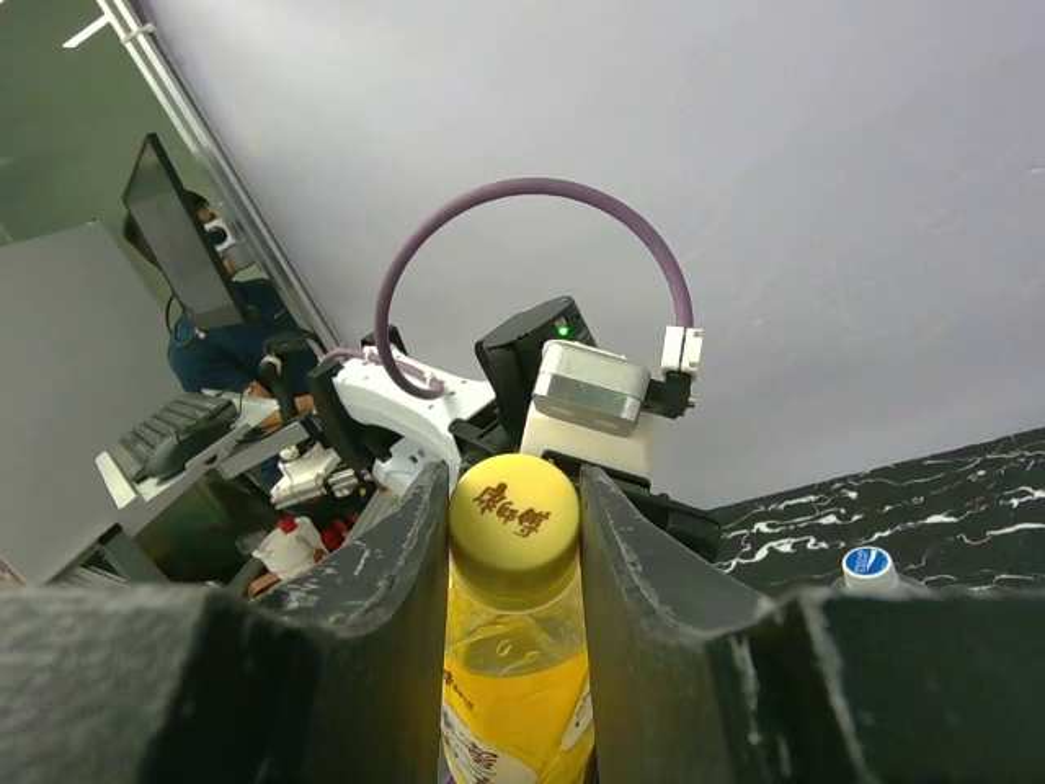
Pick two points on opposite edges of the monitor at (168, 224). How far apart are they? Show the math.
Real size: about 20.1 cm
Opposite edges: (137, 162), (220, 325)
Size in the image = sqrt((220 - 137)^2 + (325 - 162)^2) = 183 px
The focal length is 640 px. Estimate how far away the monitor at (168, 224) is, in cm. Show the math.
Distance from the camera = focal length * real size / size in the image = 640 * 20.1 / 183 = 70.3 cm
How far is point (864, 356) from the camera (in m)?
0.76
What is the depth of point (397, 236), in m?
0.81
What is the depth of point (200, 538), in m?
2.91
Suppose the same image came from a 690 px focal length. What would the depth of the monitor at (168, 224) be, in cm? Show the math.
Distance from the camera = focal length * real size / size in the image = 690 * 20.1 / 183 = 75.8 cm
